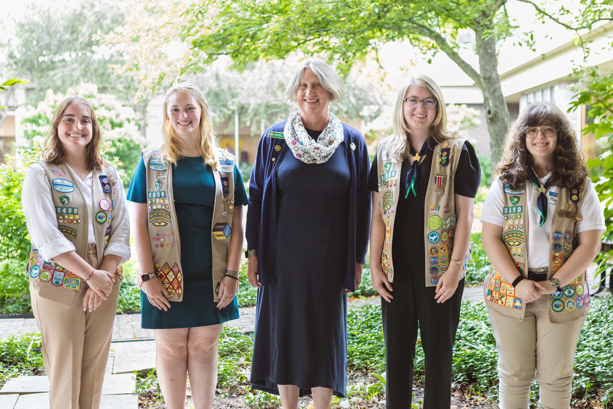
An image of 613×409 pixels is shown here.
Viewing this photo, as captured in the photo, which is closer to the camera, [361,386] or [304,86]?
[304,86]

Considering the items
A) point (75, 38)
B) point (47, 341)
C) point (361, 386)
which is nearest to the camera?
point (47, 341)

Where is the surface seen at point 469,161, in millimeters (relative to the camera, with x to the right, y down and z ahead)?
(791, -206, 2514)

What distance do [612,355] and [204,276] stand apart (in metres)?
2.97

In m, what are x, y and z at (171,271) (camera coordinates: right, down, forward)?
(-0.68, 0.34, 2.63)

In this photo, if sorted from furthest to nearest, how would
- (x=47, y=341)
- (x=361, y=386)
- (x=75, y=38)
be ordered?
1. (x=75, y=38)
2. (x=361, y=386)
3. (x=47, y=341)

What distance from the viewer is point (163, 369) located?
2.71 m

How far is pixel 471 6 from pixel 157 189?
4362 millimetres

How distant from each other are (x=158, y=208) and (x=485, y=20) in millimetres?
4483

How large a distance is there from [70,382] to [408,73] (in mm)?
11583

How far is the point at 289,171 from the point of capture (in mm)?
2667

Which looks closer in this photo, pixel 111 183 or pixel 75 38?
pixel 111 183

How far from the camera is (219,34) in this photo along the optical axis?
21.1 feet

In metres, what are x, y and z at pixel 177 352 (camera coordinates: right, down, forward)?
(-0.67, 0.77, 2.71)

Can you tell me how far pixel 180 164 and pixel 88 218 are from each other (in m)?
0.52

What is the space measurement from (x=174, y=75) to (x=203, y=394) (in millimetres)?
6701

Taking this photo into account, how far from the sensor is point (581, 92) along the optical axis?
13.1ft

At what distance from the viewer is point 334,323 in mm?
2736

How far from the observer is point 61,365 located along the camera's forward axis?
246 cm

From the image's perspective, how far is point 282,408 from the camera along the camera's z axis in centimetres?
340

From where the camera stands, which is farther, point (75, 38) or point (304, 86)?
point (75, 38)

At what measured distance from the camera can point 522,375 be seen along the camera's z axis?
2.48 metres

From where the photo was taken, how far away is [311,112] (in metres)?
2.72
